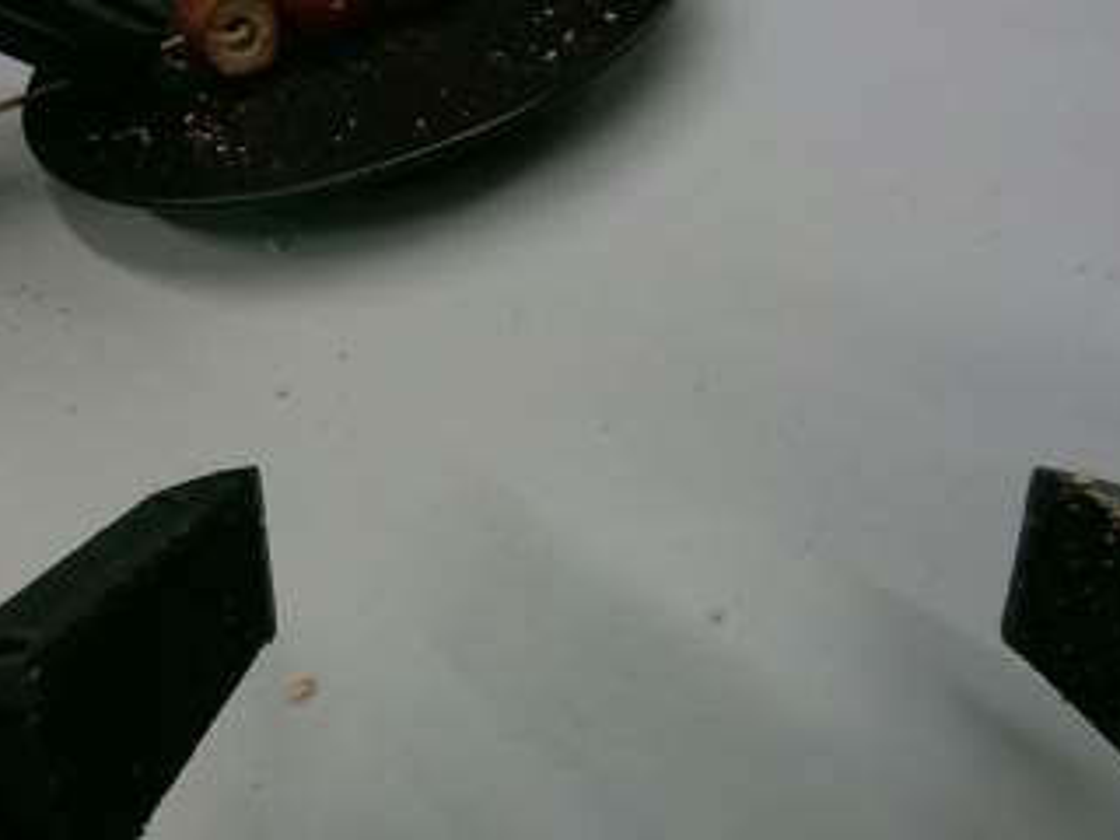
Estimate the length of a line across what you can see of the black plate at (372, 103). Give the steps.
Physical size ≈ 15.6 cm
Opposite edges: (47, 168), (626, 47)
Size in the image = √((626 − 47)² + (168 − 47)²) = 592 px
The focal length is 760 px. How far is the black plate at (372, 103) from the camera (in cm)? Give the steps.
Depth = focal length × physical size ÷ size in the image = 760 × 15.6 ÷ 592 = 20.0 cm
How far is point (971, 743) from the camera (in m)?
0.104
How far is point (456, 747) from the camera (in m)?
0.116
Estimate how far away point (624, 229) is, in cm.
18.1
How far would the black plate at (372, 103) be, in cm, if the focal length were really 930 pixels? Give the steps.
Depth = focal length × physical size ÷ size in the image = 930 × 15.6 ÷ 592 = 24.5 cm
